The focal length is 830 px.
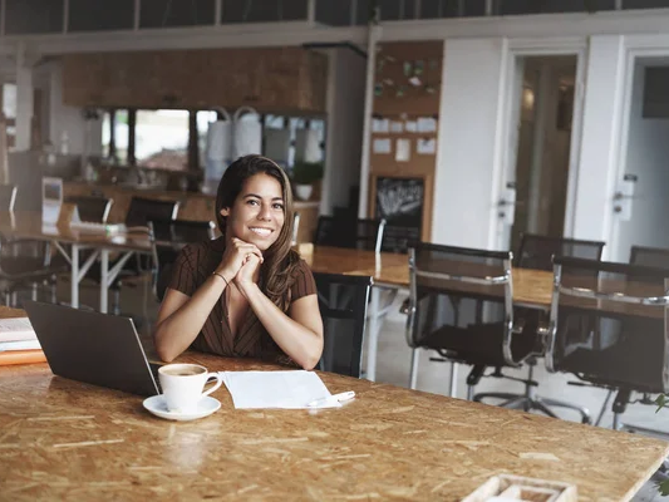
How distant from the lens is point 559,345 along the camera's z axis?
344cm

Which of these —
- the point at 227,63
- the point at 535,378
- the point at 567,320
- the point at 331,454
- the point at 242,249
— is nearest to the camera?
the point at 331,454

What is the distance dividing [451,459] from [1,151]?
10558mm

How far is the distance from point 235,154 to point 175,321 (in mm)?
6340

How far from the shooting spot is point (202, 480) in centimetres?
118

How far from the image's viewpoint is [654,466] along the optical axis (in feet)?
4.52

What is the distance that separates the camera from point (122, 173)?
9.40 m

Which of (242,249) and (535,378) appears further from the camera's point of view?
(535,378)

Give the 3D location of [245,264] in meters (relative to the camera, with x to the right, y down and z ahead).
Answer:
(-0.22, 0.03, 2.04)

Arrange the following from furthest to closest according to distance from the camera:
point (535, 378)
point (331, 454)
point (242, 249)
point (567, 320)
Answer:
point (535, 378) > point (567, 320) > point (242, 249) > point (331, 454)

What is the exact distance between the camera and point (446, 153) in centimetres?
691

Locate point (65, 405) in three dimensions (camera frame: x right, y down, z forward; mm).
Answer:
(-486, 281, 1506)

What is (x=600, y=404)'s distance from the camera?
4.61 m

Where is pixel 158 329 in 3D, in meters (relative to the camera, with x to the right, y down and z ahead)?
(-0.43, 0.19, 2.02)

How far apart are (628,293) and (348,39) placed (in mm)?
4662

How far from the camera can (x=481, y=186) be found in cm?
677

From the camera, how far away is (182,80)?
833cm

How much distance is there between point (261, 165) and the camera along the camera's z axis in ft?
7.12

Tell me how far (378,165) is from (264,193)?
515 centimetres

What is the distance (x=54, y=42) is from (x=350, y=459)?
8923 millimetres

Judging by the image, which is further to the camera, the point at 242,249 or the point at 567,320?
the point at 567,320

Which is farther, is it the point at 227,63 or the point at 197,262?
the point at 227,63

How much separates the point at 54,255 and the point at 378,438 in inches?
192
